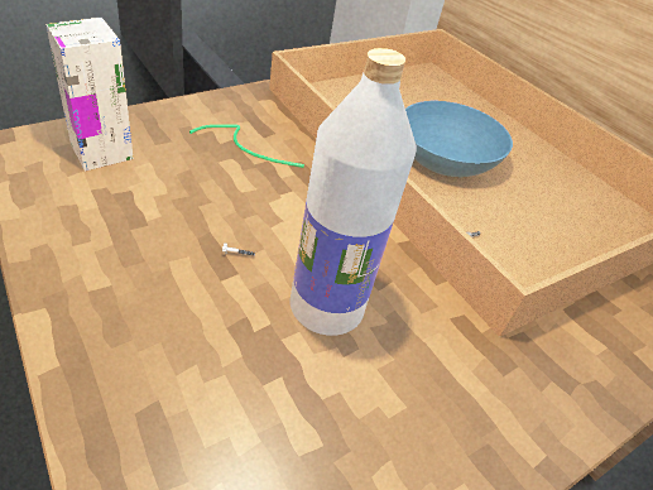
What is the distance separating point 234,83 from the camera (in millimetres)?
1828

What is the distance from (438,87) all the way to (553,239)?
1.407 feet

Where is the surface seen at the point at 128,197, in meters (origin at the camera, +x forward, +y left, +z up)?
(0.692, 0.273, 0.066)

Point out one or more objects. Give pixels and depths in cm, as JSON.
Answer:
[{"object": "bowl", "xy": [456, 138], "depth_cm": 89.1}, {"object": "bottle", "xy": [353, 198], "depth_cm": 44.9}, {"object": "box", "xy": [92, 90], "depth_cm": 64.1}]

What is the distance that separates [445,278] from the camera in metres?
0.678

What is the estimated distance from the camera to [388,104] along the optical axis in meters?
0.411

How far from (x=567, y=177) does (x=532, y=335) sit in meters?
0.360

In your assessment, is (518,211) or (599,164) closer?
(518,211)

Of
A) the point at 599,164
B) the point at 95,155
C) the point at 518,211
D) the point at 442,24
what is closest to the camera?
the point at 95,155

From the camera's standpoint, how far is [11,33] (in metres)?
2.277

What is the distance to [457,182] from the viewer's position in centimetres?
82.4

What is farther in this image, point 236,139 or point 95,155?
point 236,139

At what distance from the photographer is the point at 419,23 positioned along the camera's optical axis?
1560mm

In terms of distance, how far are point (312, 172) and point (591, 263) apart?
1.188 ft

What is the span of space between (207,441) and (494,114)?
0.793 metres

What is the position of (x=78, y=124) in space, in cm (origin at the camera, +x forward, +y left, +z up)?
(66.1, 33.3, 16.2)

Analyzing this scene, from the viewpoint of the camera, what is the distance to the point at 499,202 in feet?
2.635

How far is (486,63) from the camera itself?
3.300ft
